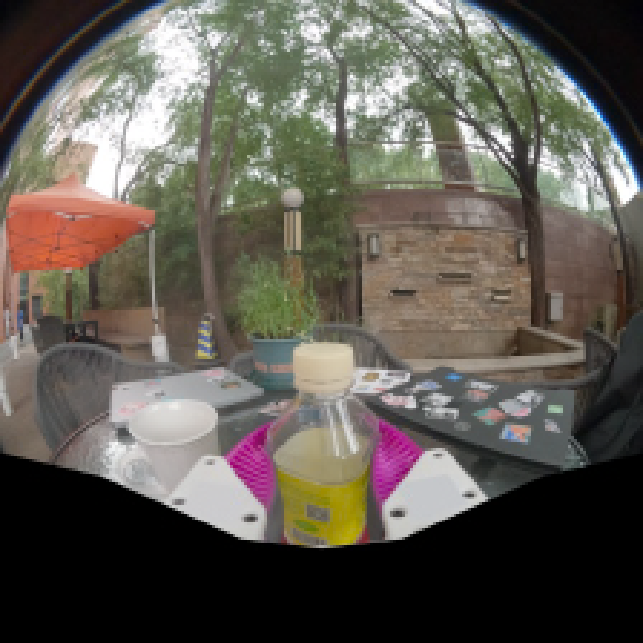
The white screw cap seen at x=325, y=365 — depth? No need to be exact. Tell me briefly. Approximately 10 cm.
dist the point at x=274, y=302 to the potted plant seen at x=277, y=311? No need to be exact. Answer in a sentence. I get 2 cm.
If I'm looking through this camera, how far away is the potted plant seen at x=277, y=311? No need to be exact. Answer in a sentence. I'd estimate 54 cm.
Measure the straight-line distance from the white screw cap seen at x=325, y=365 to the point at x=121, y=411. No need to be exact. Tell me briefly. About 43 cm apart.
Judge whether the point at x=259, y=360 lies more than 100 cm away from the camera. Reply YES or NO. NO.
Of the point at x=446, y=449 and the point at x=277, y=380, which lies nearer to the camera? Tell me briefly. Going with the point at x=446, y=449.
